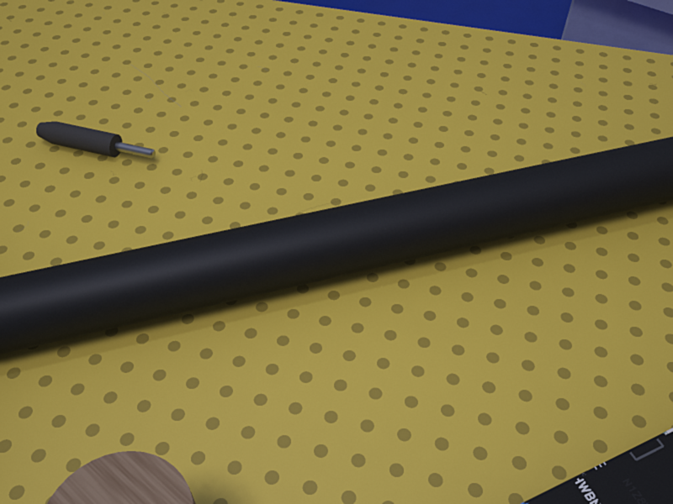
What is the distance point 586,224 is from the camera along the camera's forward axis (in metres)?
0.265

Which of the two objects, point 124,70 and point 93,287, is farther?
point 124,70

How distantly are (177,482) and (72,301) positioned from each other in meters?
0.094

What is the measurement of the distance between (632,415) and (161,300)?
154 mm

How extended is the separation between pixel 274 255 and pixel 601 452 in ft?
0.389

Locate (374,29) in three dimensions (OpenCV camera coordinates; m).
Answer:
(0.021, -0.119, 0.360)

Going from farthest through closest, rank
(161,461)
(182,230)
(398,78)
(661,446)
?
(398,78) > (182,230) > (661,446) > (161,461)

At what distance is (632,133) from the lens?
0.992 feet

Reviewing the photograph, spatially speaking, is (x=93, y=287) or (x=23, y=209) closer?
(x=93, y=287)

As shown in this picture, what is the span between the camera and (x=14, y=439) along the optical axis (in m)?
0.205

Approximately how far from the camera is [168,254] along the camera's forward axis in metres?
0.220

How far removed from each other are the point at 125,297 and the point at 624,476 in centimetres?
15.5

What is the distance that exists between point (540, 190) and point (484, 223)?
0.081ft

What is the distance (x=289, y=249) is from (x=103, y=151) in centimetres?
11.2

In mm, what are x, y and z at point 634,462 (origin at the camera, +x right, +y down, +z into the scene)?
(80, 57, 181)

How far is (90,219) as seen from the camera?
26.6cm

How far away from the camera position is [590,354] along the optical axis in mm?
225

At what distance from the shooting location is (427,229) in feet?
0.770

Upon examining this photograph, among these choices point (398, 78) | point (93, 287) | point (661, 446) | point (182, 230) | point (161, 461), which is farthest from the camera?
point (398, 78)

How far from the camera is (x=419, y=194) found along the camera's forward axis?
0.787ft

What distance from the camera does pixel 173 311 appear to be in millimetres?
224

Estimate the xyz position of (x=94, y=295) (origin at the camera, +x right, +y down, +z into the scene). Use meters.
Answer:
(-0.077, 0.014, 0.213)
